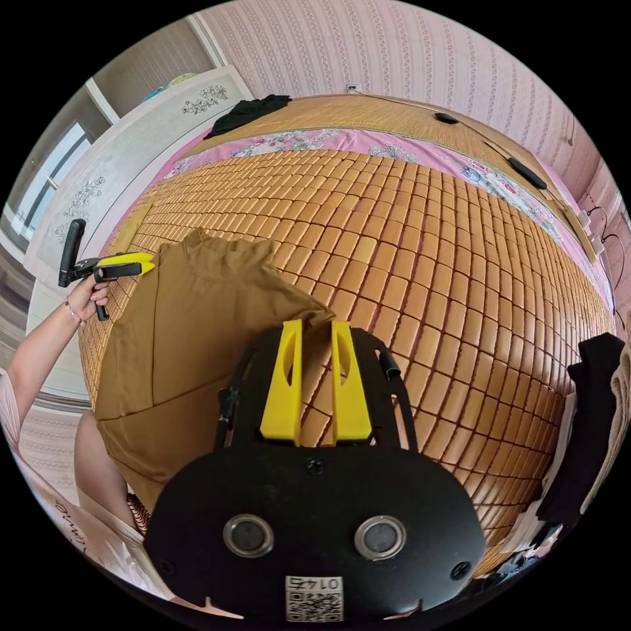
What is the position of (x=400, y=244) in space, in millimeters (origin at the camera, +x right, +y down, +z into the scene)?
(92, -86, 180)

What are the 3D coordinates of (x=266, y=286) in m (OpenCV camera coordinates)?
(-0.054, -0.038, 0.191)

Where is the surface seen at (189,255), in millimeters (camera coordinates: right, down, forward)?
(-198, -104, 237)

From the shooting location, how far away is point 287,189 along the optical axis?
241 millimetres

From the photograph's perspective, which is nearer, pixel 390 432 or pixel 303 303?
pixel 390 432

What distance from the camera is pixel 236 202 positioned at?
260 mm

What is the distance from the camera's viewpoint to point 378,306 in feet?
0.55

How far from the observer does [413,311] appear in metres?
0.16

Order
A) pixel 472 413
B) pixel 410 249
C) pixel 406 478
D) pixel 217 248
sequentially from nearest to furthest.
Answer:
1. pixel 406 478
2. pixel 472 413
3. pixel 410 249
4. pixel 217 248

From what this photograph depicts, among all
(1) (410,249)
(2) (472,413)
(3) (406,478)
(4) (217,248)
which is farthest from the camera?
(4) (217,248)

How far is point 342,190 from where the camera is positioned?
223 mm

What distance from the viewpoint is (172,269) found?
0.23m

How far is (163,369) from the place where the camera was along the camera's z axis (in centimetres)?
19.1

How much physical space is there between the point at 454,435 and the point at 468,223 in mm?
251

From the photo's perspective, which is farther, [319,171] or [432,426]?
[319,171]

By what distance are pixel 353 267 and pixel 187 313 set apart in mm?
214

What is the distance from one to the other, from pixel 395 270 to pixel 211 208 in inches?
13.35

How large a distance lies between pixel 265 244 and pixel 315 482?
0.23 meters

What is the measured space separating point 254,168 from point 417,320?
0.42 meters

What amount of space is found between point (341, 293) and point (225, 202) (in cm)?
28.5

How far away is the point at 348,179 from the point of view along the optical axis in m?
0.23

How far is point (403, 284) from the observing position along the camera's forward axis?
0.548 feet

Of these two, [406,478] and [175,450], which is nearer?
[406,478]
